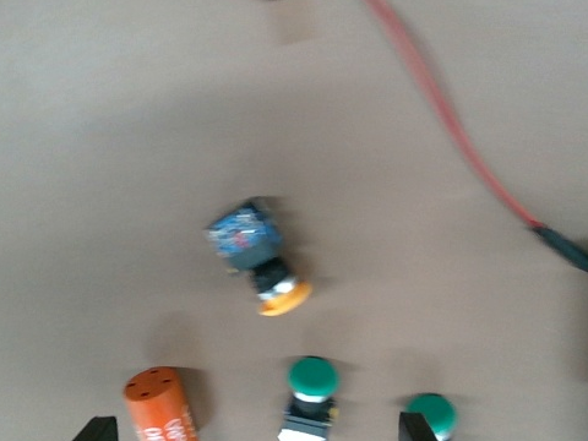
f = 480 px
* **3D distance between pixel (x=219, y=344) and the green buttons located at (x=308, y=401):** 8.7 centimetres.
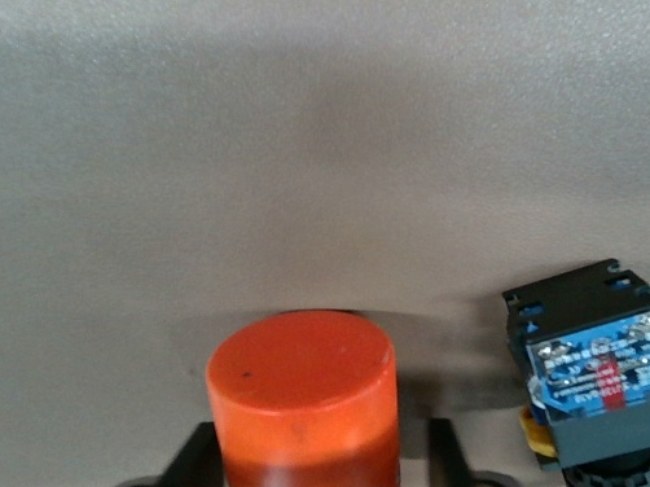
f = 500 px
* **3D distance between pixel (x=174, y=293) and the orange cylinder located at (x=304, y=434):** 6.3 centimetres.
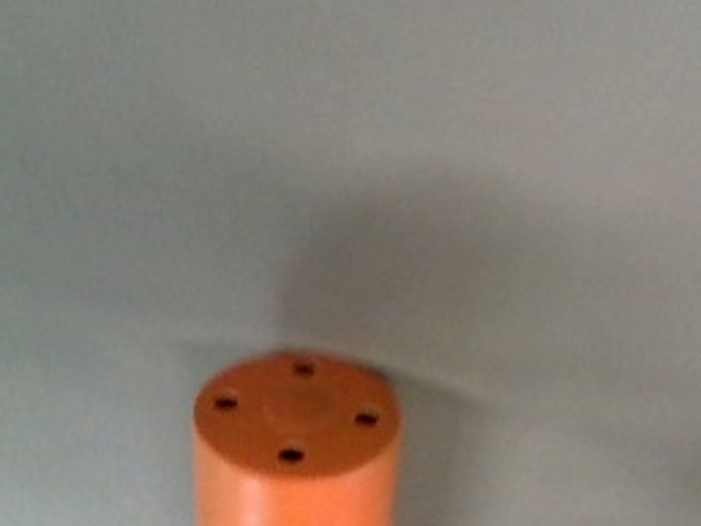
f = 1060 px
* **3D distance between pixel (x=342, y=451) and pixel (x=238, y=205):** 5.8 centimetres.
